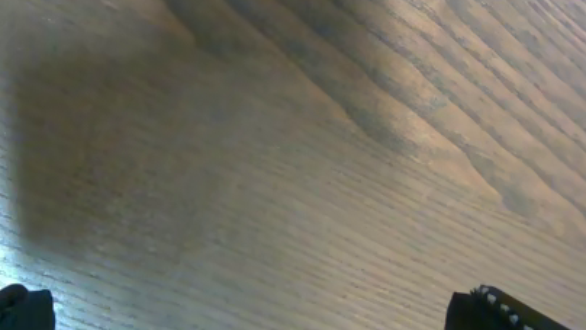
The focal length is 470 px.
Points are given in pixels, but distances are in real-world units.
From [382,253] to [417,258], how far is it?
0.060ft

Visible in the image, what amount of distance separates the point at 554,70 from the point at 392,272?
0.13 m

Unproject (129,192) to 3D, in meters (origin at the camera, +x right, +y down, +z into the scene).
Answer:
(-0.057, 0.010, 0.160)

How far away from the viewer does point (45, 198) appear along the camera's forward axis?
0.490ft

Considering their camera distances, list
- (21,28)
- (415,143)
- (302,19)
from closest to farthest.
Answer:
(21,28)
(302,19)
(415,143)

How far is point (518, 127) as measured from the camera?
0.23m

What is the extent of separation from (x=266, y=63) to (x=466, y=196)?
0.369ft

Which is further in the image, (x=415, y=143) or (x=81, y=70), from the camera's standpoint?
(x=415, y=143)

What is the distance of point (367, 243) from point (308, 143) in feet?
0.17

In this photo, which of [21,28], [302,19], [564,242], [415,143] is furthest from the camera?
[564,242]

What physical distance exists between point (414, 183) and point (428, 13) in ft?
0.24

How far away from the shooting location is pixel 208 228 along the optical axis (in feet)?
0.57

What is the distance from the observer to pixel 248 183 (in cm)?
17.8

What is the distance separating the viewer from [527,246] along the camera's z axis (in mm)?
240

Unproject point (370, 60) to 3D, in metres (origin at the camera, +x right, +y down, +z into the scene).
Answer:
(0.032, -0.043, 0.196)

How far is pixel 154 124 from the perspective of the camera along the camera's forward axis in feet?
0.53

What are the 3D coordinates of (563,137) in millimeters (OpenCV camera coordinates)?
(134, -14, 245)

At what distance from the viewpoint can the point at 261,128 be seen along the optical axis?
0.587ft

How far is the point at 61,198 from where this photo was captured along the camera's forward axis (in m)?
0.15

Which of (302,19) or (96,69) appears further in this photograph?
(302,19)

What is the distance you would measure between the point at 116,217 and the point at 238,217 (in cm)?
4.4

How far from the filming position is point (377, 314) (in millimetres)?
207

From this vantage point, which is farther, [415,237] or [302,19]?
[415,237]
